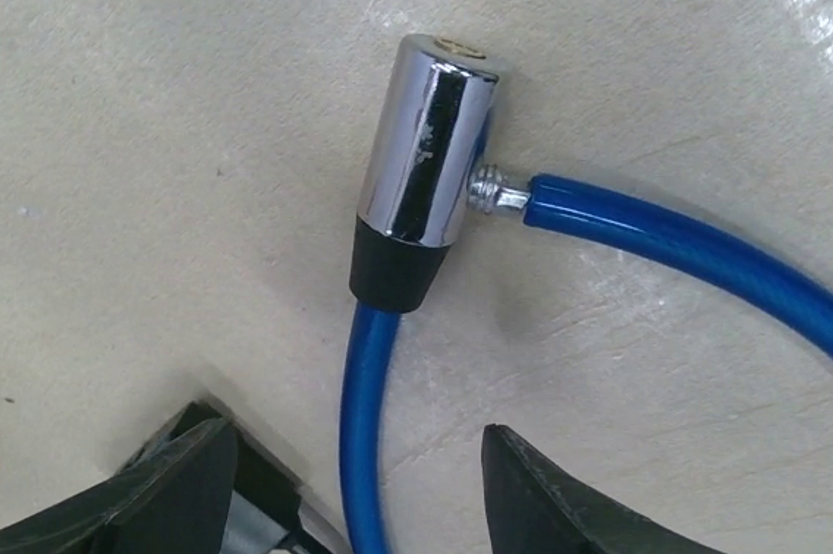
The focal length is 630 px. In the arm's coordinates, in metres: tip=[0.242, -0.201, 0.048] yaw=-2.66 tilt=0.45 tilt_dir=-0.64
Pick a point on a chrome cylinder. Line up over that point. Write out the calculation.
Chrome cylinder: pixel (443, 78)
Where the gripper would land: (383, 380)
Offset right in the picture ≈ 0.014 m
Offset up in the picture ≈ 0.078 m
Picture right, in the arm's axes = (cos(yaw), sin(yaw)) = (cos(-2.66), sin(-2.66)) = (-0.886, -0.463)
Picture up, in the arm's axes = (-sin(yaw), cos(yaw)) = (0.463, -0.886)
Move = offset right * picture right + offset up * picture up = 0.014 * (-0.886, -0.463) + 0.078 * (0.463, -0.886) = (0.024, -0.076) m
Target = tip + move = (0.242, -0.201) + (0.024, -0.076) = (0.266, -0.277) m
Distance to move = sqrt(0.024^2 + (-0.076)^2) = 0.080 m
Lined up before moving (within 0.02 m)? 0.080 >= 0.02, so no
